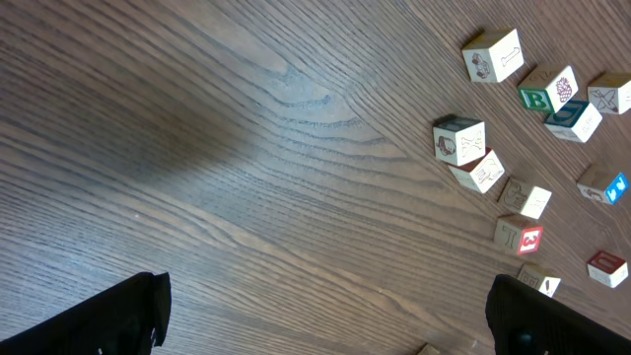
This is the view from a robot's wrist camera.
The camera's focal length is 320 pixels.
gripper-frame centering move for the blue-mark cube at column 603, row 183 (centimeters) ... 32.7 right, 9.2 down
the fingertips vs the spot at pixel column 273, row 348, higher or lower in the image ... higher
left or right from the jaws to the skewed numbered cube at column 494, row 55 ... right
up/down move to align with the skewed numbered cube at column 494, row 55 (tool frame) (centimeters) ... 4.9 up
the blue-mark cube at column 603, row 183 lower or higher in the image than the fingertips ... higher
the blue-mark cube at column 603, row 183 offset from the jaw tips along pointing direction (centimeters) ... 25.1
